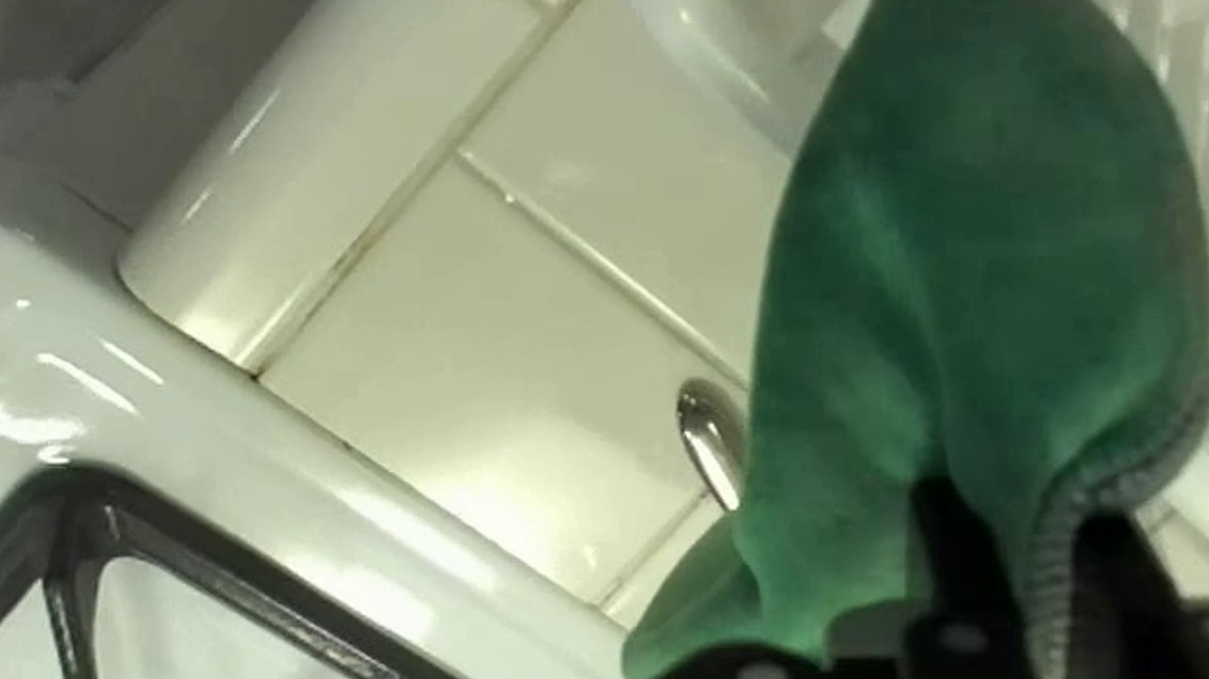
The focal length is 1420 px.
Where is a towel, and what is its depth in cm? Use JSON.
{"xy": [983, 221], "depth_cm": 15.0}
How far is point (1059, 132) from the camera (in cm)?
15.0
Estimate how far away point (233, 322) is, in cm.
35.6
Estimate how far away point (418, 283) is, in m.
0.358
